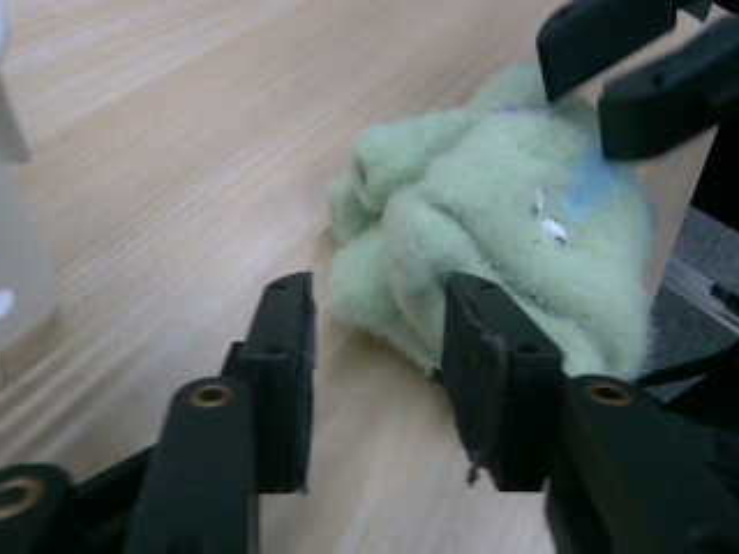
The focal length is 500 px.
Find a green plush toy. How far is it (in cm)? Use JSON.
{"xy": [483, 192], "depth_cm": 12.1}
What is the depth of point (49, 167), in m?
0.149
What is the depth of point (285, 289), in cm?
9.7
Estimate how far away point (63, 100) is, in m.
0.163
